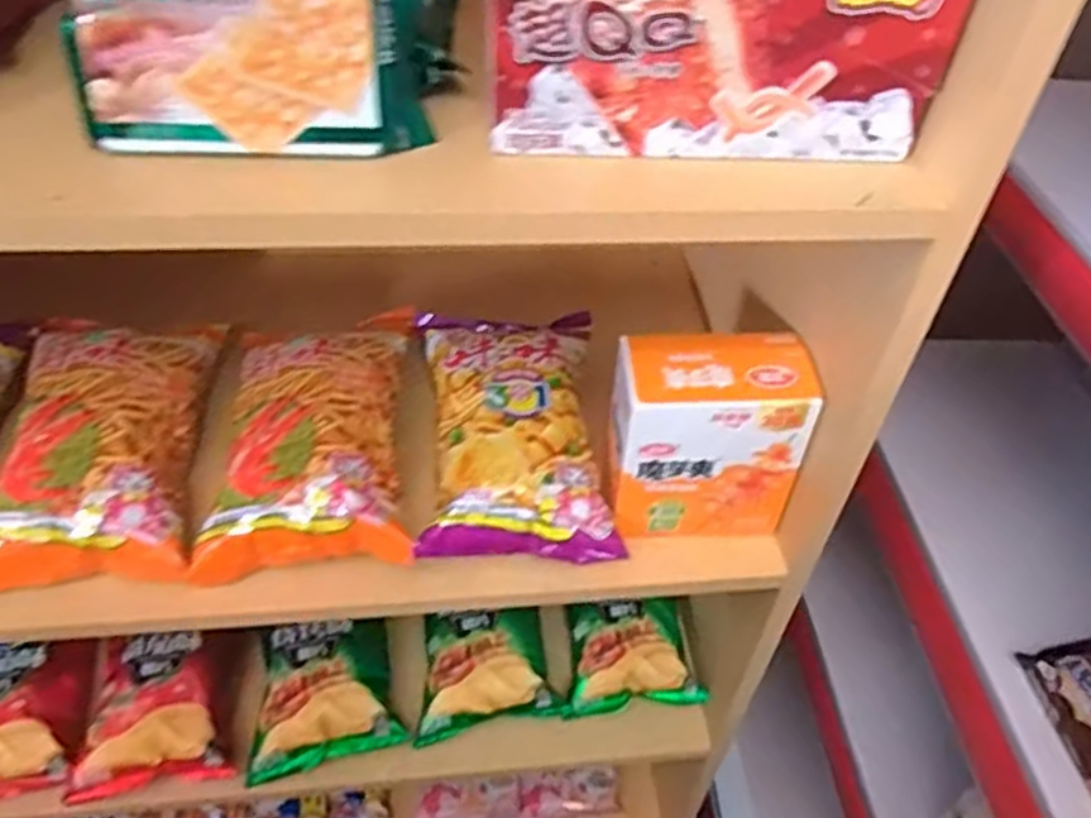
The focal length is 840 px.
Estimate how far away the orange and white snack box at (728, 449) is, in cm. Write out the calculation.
Edge pixels: (611, 411), (821, 411)
Physical size ~ 14.7 cm
Apparent size = 821 - 611 = 210 px
Distance from the camera = focal length * physical size / apparent size = 840 * 14.7 / 210 = 58.8 cm
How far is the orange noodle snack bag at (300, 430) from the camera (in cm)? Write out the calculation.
Edge pixels: (409, 312), (192, 582)
Physical size ~ 25.5 cm
Apparent size = sqrt((409 - 192)**2 + (582 - 312)**2) = 346 px
Distance from the camera = focal length * physical size / apparent size = 840 * 25.5 / 346 = 61.9 cm
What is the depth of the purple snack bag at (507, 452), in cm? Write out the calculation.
Edge pixels: (581, 311), (581, 564)
Physical size ~ 18.9 cm
Apparent size = 564 - 311 = 253 px
Distance from the camera = focal length * physical size / apparent size = 840 * 18.9 / 253 = 62.8 cm
